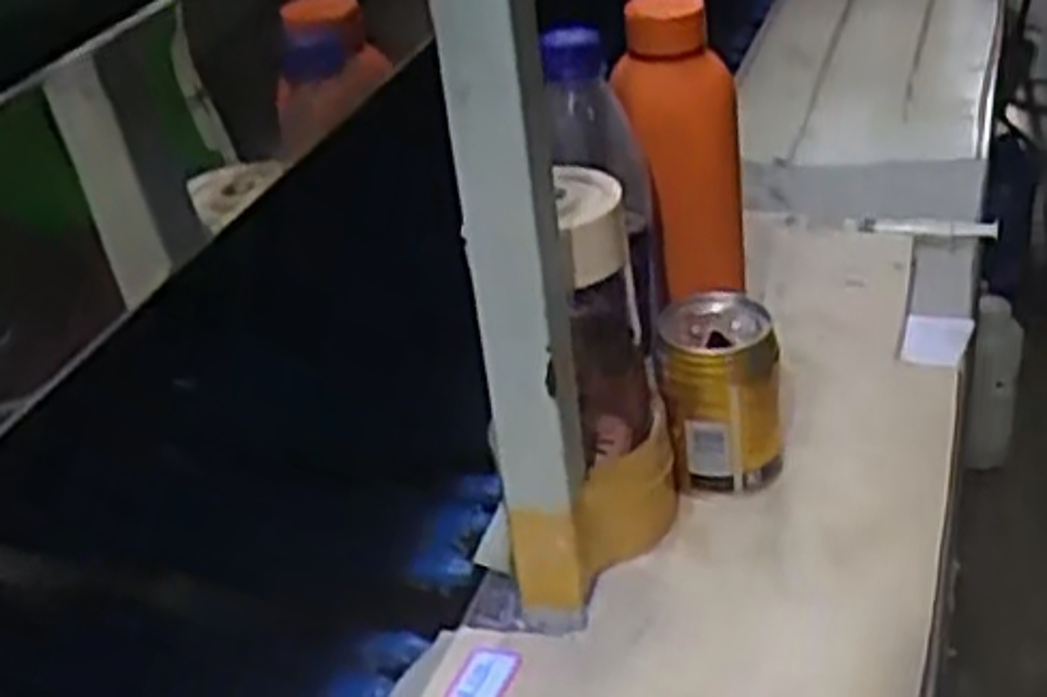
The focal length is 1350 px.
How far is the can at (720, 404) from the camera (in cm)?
71.1
